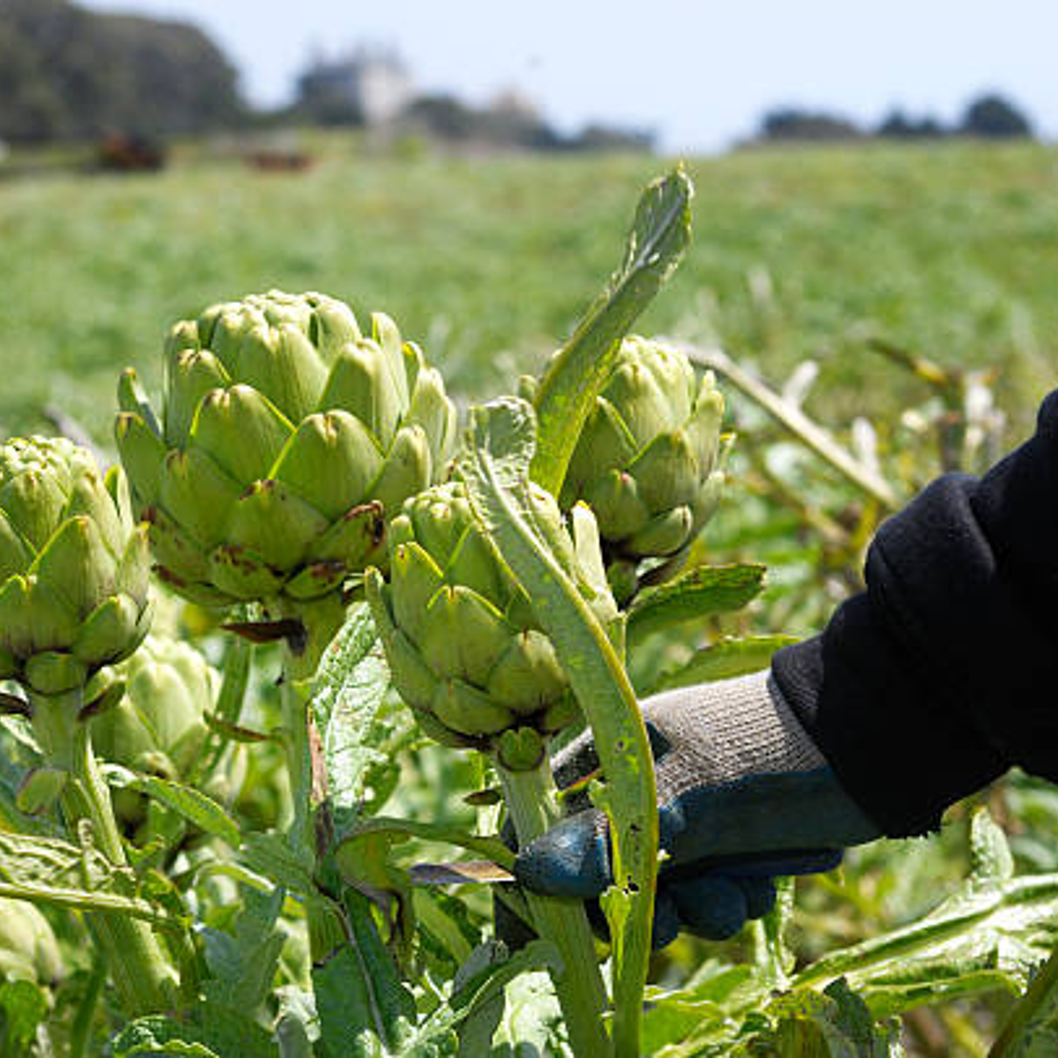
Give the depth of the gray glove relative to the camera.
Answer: 0.932 metres
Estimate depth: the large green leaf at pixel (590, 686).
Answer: 0.717 metres
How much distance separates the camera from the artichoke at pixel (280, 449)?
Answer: 0.783 metres
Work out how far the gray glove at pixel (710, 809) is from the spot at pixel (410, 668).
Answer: 0.230 metres
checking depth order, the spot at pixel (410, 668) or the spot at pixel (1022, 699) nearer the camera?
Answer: the spot at pixel (410, 668)
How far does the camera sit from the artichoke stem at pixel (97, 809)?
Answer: 0.836 metres
